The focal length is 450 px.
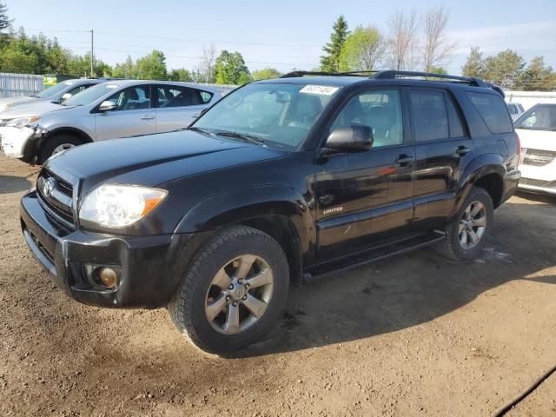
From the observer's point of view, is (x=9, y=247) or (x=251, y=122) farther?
(x=9, y=247)

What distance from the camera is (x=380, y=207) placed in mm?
3592

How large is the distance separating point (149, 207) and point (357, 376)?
1.60 m

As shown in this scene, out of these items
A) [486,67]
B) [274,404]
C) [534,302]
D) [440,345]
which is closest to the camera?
[274,404]

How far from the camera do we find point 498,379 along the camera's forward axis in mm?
2803

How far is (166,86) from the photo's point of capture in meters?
8.47

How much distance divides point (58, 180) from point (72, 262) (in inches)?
27.9

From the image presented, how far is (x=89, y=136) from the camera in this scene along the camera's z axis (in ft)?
24.8

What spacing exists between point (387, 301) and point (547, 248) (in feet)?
9.25

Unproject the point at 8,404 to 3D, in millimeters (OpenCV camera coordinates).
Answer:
(-1394, 1012, 2320)

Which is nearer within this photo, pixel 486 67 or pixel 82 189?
pixel 82 189

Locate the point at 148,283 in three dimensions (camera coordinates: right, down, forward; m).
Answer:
(-0.71, 0.41, 2.45)

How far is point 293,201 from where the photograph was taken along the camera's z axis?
2.93 m

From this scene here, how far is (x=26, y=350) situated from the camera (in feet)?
9.13

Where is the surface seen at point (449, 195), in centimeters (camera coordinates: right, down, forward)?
(162, -13, 423)

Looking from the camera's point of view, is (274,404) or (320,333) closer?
(274,404)

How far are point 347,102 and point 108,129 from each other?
18.0 feet

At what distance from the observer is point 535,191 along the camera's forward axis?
25.6 ft

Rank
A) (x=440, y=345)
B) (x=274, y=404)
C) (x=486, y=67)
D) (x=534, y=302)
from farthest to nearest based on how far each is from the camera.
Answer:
(x=486, y=67) → (x=534, y=302) → (x=440, y=345) → (x=274, y=404)

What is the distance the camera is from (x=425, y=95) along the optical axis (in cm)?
408

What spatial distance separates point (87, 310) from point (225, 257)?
1.36m

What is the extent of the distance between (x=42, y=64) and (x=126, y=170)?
53.2m

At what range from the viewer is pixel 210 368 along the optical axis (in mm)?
2744
